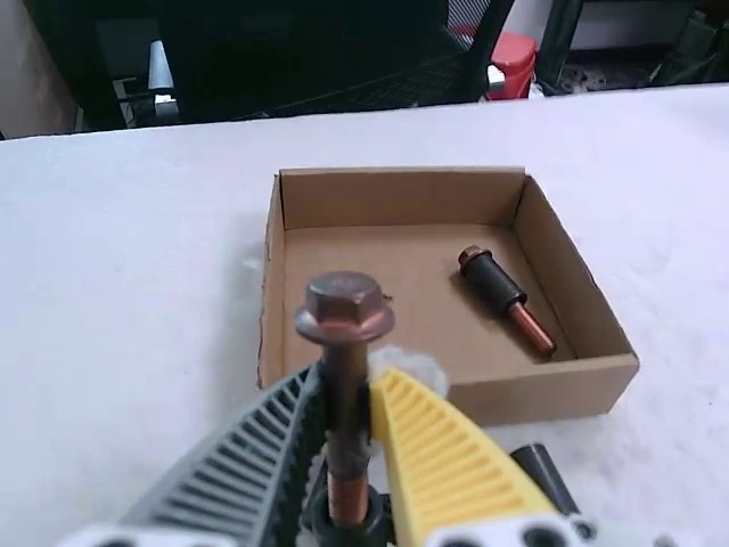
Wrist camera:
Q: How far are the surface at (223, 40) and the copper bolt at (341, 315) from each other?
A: approximately 63.7 cm
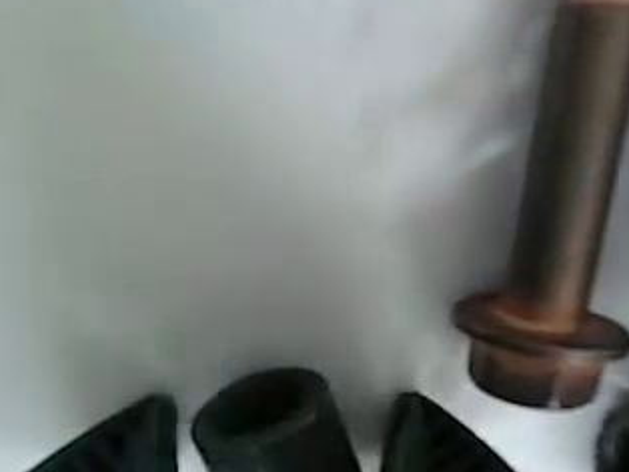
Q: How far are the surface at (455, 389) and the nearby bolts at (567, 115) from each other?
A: approximately 4.4 cm
